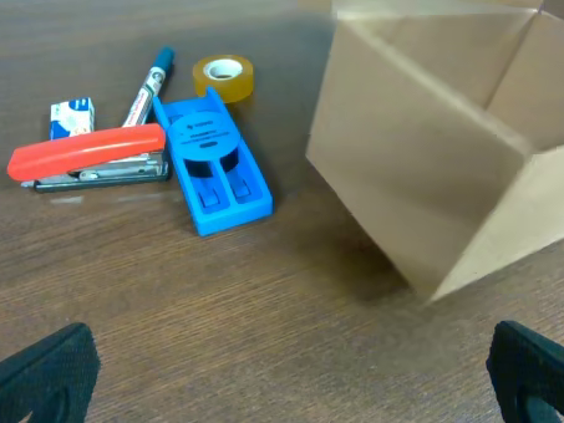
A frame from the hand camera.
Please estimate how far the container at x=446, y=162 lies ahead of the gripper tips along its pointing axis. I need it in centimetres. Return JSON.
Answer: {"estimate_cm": 9.9}
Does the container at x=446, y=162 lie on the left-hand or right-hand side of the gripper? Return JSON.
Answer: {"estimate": "right"}
